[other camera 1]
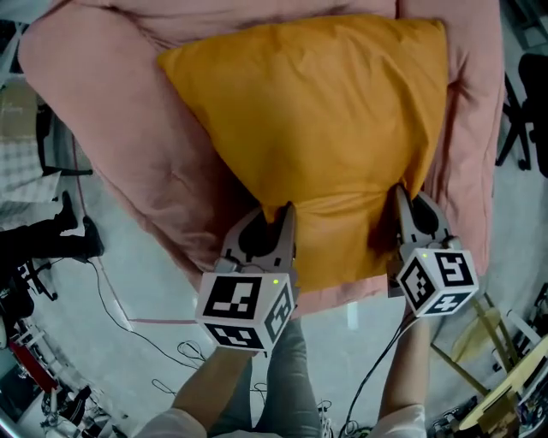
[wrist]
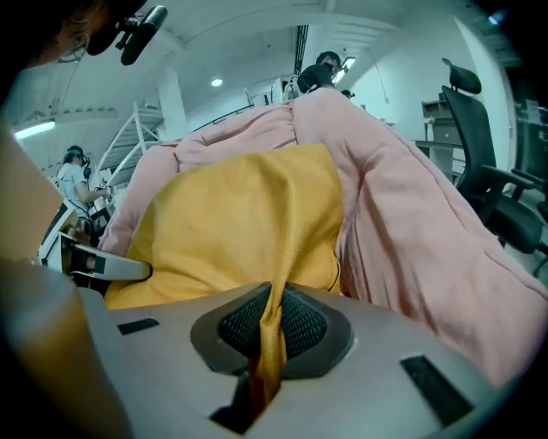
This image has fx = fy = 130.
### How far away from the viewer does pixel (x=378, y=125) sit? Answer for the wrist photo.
6.0 inches

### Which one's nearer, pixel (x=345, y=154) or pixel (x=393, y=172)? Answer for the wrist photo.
pixel (x=393, y=172)

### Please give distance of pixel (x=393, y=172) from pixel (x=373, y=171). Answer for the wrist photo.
1.2 inches

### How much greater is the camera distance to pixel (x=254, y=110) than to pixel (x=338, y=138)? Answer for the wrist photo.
4.1 inches

